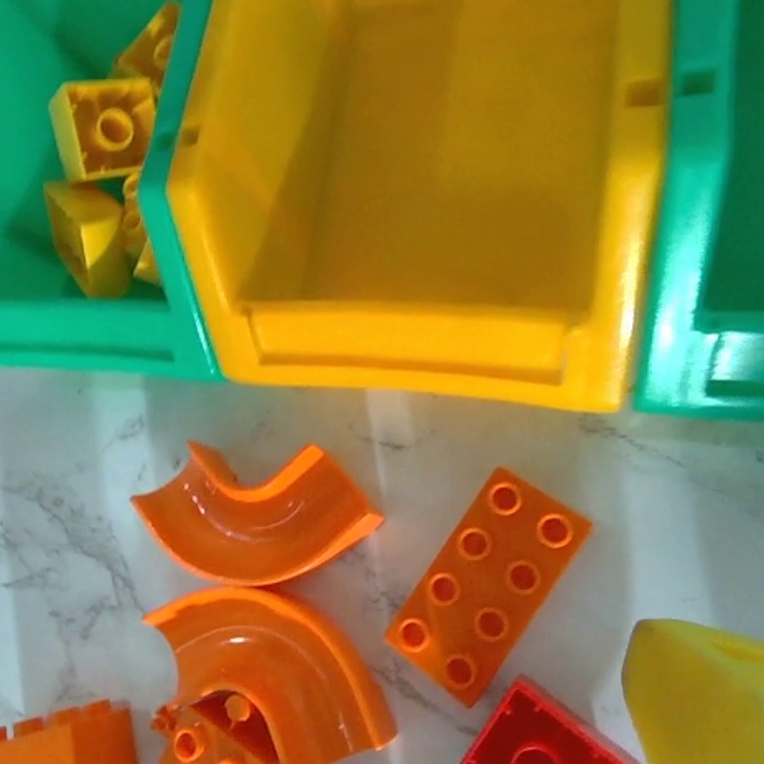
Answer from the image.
**Question:** Viewed from the camera, which direction does the orange curved plastic brick located at x=264, y=534 move if it trades places with the orange lego located at x=494, y=572: left or right?
**Answer:** right

**Question:** Suppose the orange curved plastic brick located at x=264, y=534 and the orange lego located at x=494, y=572 swapped spots. In the image, which side of the orange lego located at x=494, y=572 would the orange curved plastic brick located at x=264, y=534 then be on: left or right?
**Answer:** right

